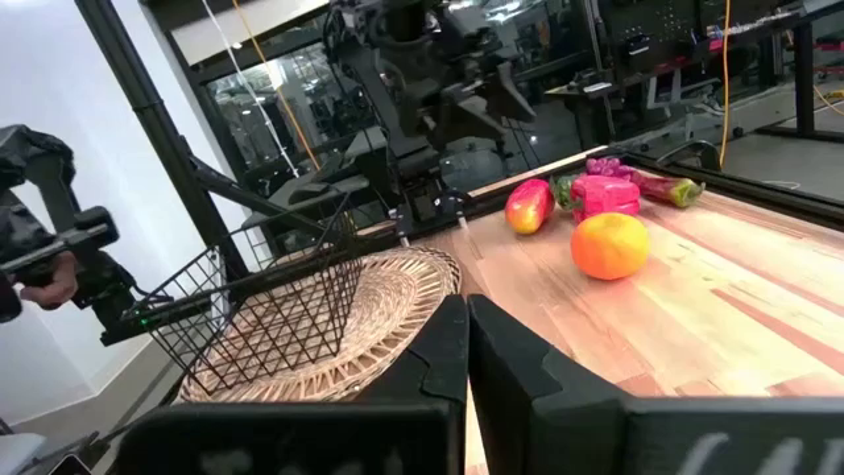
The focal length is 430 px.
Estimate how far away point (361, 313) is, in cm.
54.1
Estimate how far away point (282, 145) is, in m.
3.661
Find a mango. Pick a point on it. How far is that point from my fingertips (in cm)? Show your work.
Where the fingertips would meet: at (472, 309), depth ≈ 10.9 cm
Mango: at (529, 205), depth ≈ 60.8 cm
Forward = object depth − fingertip depth = 60.8 − 10.9 = 49.9 cm
Right of the fingertips ≈ 13.0 cm
Down from the fingertips ≈ -6.4 cm
Total distance = √(forward² + right² + down²) = √(49.9² + 13.0² + (-6.4)²) = 52.0 cm
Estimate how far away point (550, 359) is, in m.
0.070
